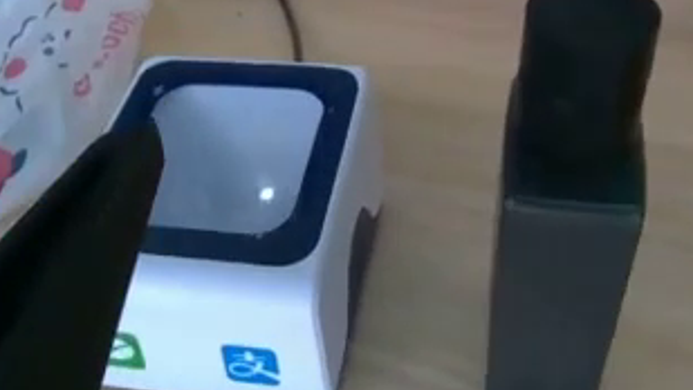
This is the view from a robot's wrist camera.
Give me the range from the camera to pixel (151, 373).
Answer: Roughly 25.6 cm.
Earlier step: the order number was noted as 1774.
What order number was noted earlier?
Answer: 1774
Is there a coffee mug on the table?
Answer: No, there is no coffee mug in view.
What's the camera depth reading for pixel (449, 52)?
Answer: Roughly 41.1 cm.
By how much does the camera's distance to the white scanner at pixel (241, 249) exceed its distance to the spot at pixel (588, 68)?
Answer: Roughly 7.0 cm.
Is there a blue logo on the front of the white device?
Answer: Yes, there is.
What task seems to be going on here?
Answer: Using a code scanner at a checkout
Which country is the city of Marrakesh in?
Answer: Morocco
